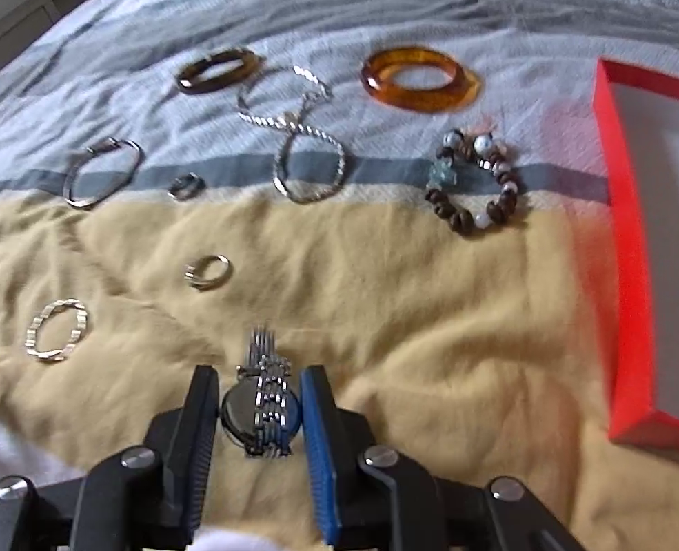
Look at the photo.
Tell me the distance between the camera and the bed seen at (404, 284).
Measured from the camera, the bed seen at (404, 284) is 6.9 inches away.
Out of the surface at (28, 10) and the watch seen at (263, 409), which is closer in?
Between the surface at (28, 10) and the watch seen at (263, 409), the one more in the foreground is the watch seen at (263, 409).
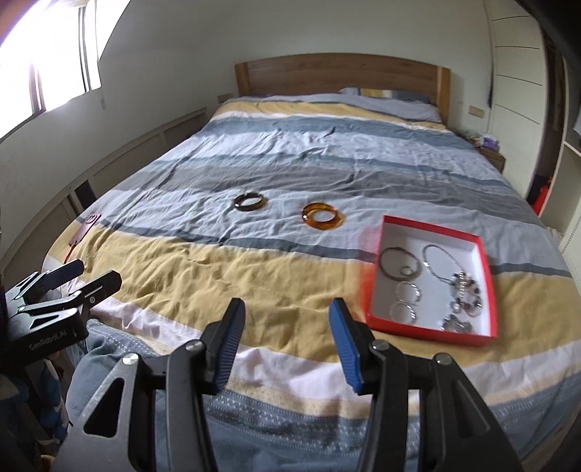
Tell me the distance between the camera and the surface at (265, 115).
Measured from the camera, the surface at (265, 115) is 50.1 inches away.
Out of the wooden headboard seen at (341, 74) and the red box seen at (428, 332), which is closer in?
Between the wooden headboard seen at (341, 74) and the red box seen at (428, 332), the one more in the foreground is the red box.
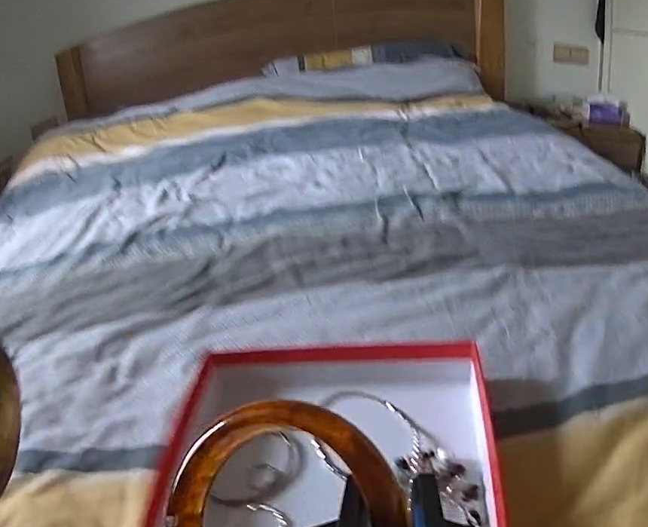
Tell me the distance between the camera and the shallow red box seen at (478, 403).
Measured from the camera, the shallow red box seen at (478, 403) is 11.0 inches away.
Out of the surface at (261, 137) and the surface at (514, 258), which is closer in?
Between the surface at (261, 137) and the surface at (514, 258), the one more in the foreground is the surface at (514, 258).
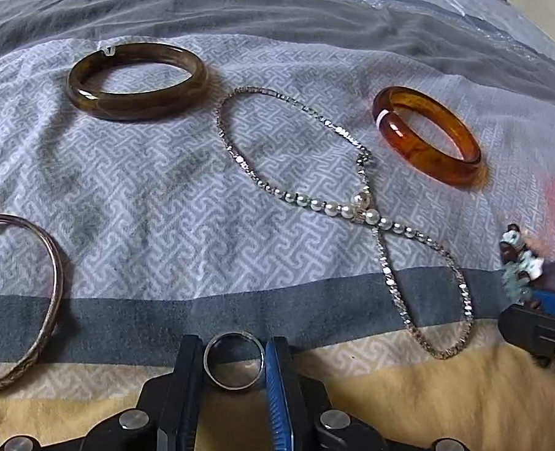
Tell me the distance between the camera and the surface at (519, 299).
Measured from the camera, the surface at (519, 299) is 5.9 inches away.
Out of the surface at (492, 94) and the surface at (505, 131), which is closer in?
Between the surface at (492, 94) and the surface at (505, 131), the one more in the foreground is the surface at (505, 131).
